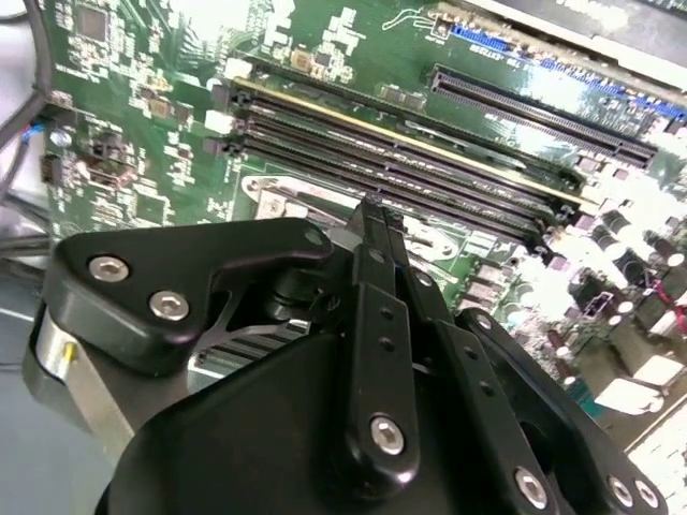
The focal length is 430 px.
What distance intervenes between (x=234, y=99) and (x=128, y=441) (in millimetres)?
130

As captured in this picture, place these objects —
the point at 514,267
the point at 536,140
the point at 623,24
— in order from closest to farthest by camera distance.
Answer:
the point at 623,24 → the point at 536,140 → the point at 514,267

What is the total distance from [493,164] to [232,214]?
11.7 centimetres

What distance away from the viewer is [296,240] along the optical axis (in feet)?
0.349

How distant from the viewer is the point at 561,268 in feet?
0.587

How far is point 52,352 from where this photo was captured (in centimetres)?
7.4

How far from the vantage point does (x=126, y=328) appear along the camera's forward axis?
0.066m

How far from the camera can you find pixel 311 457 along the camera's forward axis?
6.2 cm

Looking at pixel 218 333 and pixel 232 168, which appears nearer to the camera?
pixel 218 333

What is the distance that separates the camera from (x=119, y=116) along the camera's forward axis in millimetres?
182

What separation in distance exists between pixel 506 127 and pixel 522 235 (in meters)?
0.048

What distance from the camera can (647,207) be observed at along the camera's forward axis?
0.179 metres

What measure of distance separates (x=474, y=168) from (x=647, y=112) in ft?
0.220

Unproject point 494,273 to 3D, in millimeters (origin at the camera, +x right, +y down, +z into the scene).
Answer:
(70, 8, 196)

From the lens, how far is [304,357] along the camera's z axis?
0.260ft

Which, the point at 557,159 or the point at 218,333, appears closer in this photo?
the point at 218,333

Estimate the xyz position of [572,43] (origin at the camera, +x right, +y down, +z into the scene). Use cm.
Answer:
(5.1, -4.7, 9.3)

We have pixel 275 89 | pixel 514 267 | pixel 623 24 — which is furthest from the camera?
pixel 514 267

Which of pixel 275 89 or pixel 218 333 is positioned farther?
pixel 275 89

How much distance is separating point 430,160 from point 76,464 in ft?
0.666

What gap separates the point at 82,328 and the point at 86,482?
15.8cm

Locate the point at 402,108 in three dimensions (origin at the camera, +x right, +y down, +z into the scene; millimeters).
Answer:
(24, -58, 168)

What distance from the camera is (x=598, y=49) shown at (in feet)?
0.299
